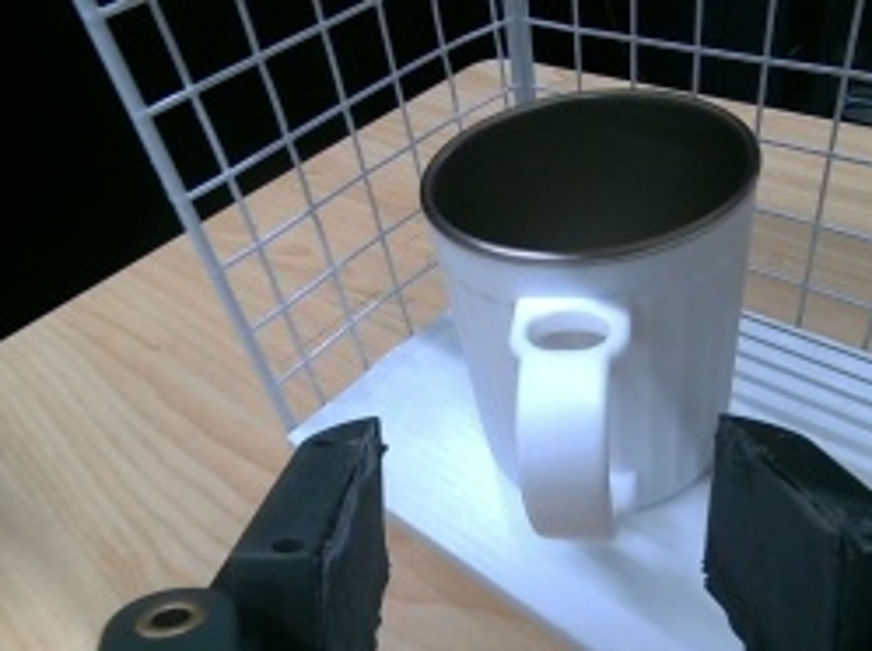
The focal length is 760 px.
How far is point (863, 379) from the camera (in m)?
0.270
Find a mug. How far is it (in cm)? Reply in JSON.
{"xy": [586, 197], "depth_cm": 24.3}
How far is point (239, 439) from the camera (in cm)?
32.1
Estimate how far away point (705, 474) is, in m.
0.251
